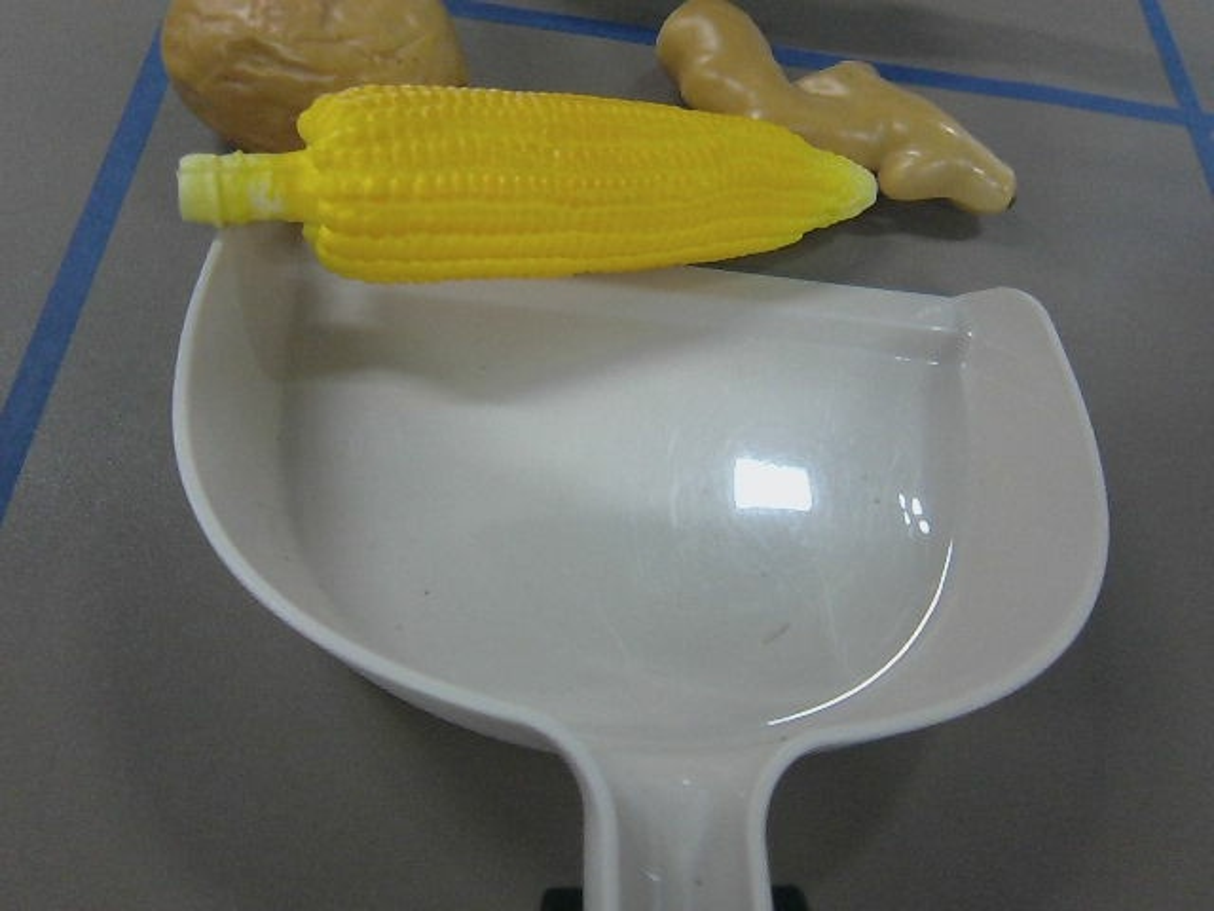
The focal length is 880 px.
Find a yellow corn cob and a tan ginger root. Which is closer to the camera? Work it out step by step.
Yellow corn cob: pixel (414, 181), depth ≈ 21.0 cm
Tan ginger root: pixel (714, 52), depth ≈ 29.6 cm
Depths: 21.0 < 29.6
Answer: yellow corn cob
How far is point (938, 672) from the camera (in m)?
0.223
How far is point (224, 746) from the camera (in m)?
0.205
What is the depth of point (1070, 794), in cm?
22.7
